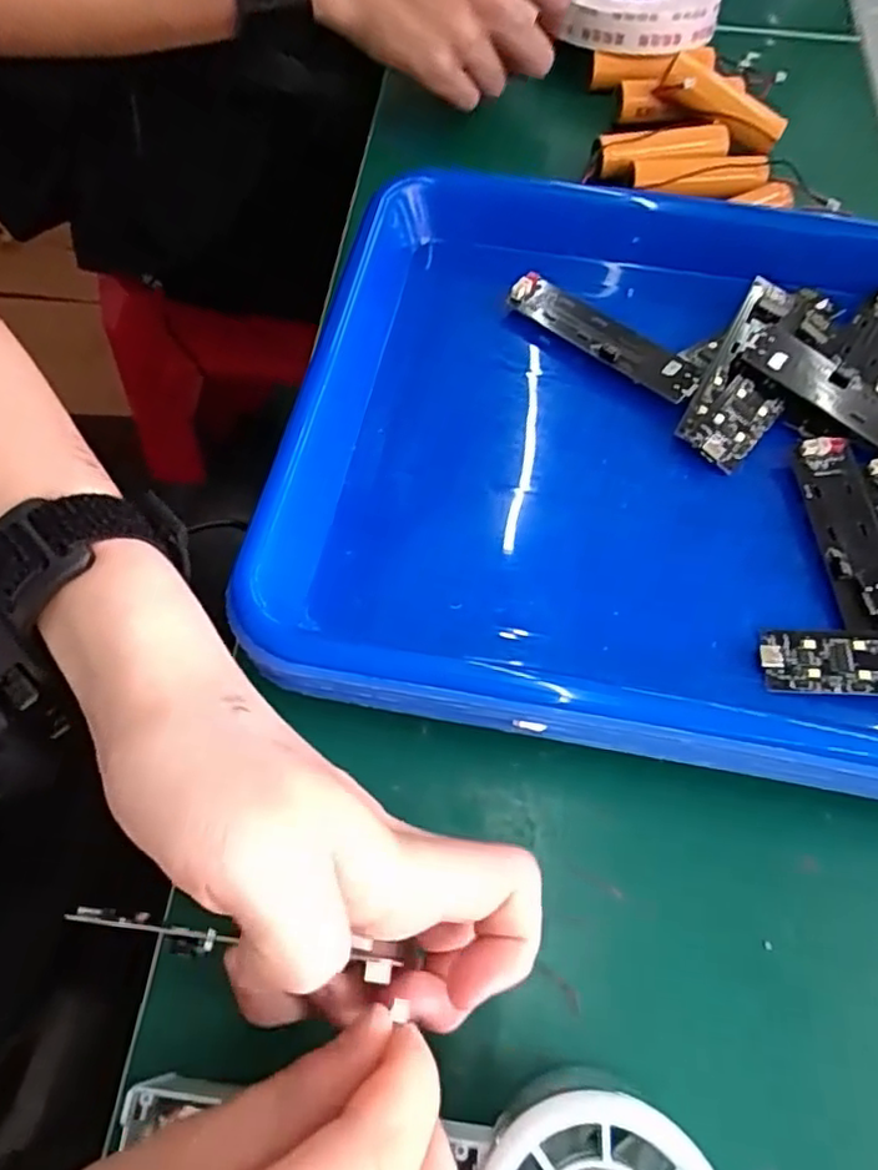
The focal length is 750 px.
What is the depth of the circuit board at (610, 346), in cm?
32.6
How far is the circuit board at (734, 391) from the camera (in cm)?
31.4
